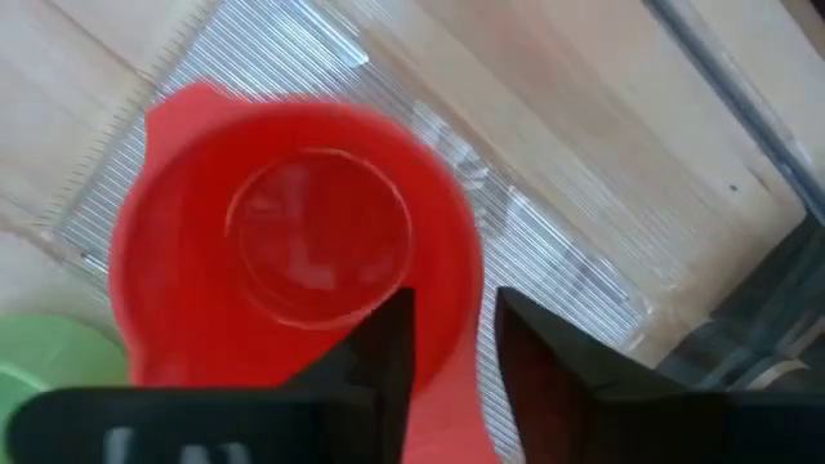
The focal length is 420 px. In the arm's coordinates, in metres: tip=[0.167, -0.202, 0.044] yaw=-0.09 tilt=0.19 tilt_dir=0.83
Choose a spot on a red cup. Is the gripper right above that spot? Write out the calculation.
Red cup: at (290, 251)
Going straight down, the gripper lands at: (426, 251)
Gap right in the picture: about -0.048 m
Gap up in the picture: about 0.007 m
Picture right, in the arm's axes = (cos(yaw), sin(yaw)) = (cos(-0.09), sin(-0.09)) = (0.996, -0.090)
Picture up, in the arm's axes = (-sin(yaw), cos(yaw)) = (0.090, 0.996)
Move = gap right * picture right + gap up * picture up = -0.048 * (0.996, -0.090) + 0.007 * (0.090, 0.996) = (-0.047, 0.011) m
New position = tip + move = (0.167, -0.202) + (-0.047, 0.011) = (0.120, -0.191) m
Length of the move = sqrt((-0.047)^2 + 0.011^2) = 0.048 m
Lined up (within 0.02 m)? 0.048 >= 0.02, so no
